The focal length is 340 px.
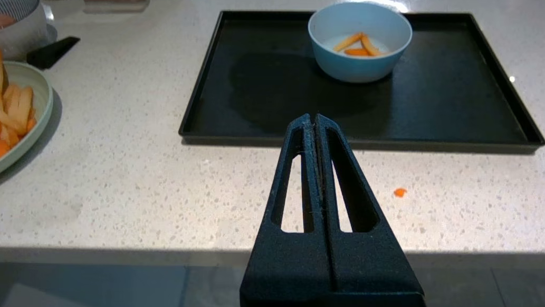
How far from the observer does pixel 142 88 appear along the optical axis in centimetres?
42.8

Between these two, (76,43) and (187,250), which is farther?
(76,43)

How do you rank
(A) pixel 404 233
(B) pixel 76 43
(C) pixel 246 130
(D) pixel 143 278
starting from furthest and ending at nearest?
1. (D) pixel 143 278
2. (B) pixel 76 43
3. (C) pixel 246 130
4. (A) pixel 404 233

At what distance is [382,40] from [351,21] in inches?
1.95

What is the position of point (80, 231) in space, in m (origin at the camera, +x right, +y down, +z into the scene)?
(-0.170, 0.069, 0.311)

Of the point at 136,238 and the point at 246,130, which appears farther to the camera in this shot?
the point at 246,130

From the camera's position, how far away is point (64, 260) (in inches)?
12.69

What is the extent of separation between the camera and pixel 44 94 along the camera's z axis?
1.303 feet

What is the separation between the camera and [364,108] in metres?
0.39

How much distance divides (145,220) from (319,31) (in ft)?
1.00

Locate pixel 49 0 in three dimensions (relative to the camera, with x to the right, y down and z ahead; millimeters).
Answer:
(-370, -254, 575)

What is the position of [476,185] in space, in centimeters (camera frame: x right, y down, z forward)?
(19.8, 3.1, 32.6)

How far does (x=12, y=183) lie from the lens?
344 millimetres

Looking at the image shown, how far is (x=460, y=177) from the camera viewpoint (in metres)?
0.33

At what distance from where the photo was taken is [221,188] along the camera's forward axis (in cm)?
33.4

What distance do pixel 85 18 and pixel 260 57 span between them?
0.30 meters

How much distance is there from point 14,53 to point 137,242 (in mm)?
322

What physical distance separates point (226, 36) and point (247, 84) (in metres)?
0.11

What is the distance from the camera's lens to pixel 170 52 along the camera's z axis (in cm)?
47.5

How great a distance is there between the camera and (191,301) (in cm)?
106.5

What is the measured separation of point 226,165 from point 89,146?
15.1 cm

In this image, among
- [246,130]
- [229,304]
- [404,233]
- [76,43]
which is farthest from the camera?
[229,304]

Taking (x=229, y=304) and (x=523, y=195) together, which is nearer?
(x=523, y=195)
